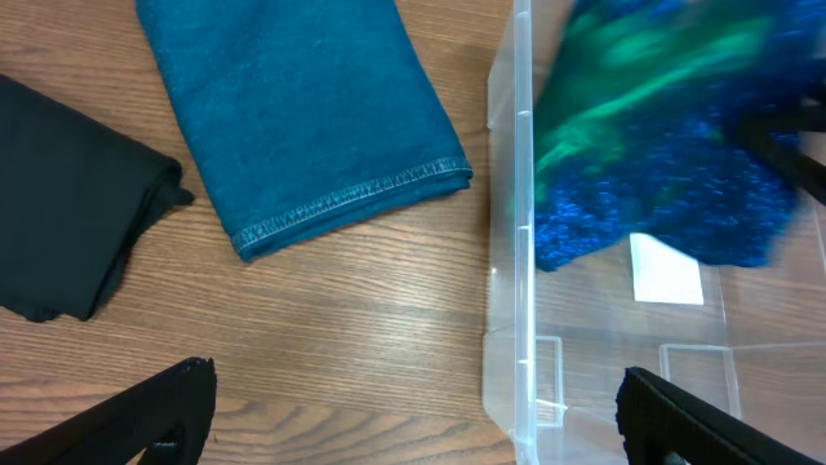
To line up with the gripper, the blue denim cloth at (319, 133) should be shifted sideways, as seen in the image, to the right.
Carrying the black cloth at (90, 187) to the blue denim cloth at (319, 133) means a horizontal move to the right in the frame.
